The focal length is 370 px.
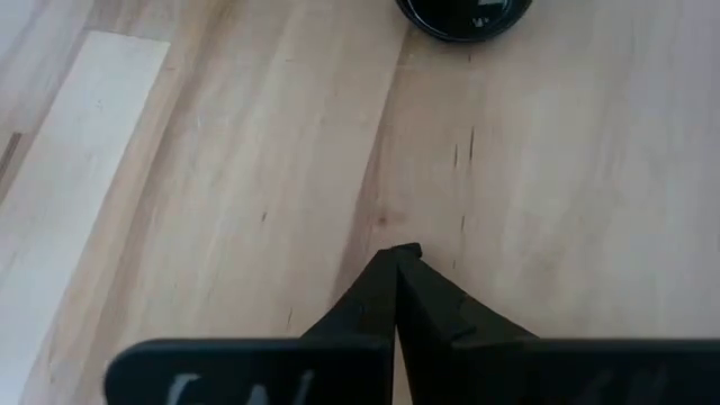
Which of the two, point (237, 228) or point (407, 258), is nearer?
point (407, 258)

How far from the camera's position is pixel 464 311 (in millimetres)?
68

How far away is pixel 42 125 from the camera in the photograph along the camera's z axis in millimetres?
150

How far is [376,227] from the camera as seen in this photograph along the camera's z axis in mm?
119

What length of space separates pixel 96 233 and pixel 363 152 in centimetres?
10.4

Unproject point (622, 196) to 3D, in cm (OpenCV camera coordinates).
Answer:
(7.9, -0.3, 11.0)

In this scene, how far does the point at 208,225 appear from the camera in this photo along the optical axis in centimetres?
12.8

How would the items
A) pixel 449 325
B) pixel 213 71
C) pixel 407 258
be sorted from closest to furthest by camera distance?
pixel 449 325, pixel 407 258, pixel 213 71

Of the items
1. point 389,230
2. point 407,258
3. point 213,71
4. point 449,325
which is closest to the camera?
point 449,325

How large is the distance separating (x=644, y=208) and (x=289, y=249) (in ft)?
0.364

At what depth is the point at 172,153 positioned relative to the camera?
137 mm

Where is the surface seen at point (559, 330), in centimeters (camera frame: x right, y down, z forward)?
(5.7, 3.6, 10.5)

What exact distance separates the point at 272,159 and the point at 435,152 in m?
0.057

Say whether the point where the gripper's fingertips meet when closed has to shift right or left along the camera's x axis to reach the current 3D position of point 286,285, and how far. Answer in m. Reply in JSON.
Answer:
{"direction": "left", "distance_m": 0.035}

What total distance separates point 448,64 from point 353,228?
67mm

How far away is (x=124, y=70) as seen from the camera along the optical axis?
0.150m

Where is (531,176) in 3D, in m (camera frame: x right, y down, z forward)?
(0.054, -0.010, 0.116)

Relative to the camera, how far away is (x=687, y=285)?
0.102 meters

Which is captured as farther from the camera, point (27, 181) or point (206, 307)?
point (27, 181)

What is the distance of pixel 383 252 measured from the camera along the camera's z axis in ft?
0.335

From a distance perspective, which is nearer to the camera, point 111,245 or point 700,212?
point 700,212

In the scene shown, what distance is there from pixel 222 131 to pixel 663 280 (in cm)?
15.1

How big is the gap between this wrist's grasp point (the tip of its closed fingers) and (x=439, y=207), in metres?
0.025

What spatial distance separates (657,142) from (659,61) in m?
0.029

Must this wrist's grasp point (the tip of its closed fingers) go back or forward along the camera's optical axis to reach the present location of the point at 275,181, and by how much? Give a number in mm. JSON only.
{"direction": "forward", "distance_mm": 19}

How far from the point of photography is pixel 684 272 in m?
0.103

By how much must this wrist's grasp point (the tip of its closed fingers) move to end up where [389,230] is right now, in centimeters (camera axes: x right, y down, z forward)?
(-0.1, -1.1, 0.9)
